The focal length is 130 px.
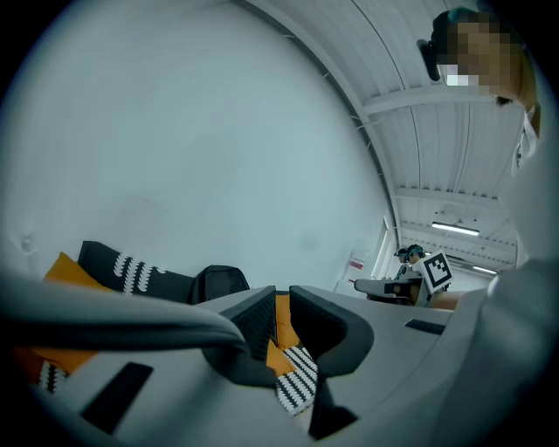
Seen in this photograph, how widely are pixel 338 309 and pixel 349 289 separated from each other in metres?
1.698

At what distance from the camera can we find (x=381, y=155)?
1512 millimetres

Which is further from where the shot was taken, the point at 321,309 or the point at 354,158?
the point at 354,158

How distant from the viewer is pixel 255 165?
0.697 meters

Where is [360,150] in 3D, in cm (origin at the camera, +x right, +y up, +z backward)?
(100.9, 91.9, -139.1)

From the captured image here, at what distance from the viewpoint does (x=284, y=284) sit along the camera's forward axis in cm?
97.2

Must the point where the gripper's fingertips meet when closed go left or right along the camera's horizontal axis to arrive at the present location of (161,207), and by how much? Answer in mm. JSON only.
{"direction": "left", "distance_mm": 525}

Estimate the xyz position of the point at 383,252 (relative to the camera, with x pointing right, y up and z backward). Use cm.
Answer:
(308.3, -89.0, -332.7)

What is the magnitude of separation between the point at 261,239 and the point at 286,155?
565 millimetres

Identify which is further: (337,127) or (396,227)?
(396,227)

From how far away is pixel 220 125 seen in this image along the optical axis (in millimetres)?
540

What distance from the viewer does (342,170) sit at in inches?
47.15

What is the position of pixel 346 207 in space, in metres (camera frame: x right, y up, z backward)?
(0.707, 0.170, -1.320)

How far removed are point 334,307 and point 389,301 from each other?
22.1 centimetres

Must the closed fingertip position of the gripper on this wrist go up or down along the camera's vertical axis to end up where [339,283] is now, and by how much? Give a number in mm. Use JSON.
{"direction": "down", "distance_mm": 704}

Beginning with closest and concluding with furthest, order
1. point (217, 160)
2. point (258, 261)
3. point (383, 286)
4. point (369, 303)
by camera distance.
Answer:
point (369, 303)
point (383, 286)
point (217, 160)
point (258, 261)

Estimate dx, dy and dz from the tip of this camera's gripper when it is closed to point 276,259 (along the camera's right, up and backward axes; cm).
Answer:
(-3.4, -19.9, -78.0)

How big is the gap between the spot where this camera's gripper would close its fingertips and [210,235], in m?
0.622

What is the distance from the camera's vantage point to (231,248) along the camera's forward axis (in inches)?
27.29

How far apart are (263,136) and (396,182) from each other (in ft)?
8.809

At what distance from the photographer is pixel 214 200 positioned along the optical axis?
604mm

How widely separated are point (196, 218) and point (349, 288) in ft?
5.487

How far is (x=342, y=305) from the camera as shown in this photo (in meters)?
0.066

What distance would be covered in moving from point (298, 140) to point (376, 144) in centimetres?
137.9

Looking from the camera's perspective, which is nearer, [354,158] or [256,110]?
[256,110]

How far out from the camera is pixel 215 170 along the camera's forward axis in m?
0.579

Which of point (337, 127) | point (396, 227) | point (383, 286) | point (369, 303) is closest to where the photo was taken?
point (369, 303)
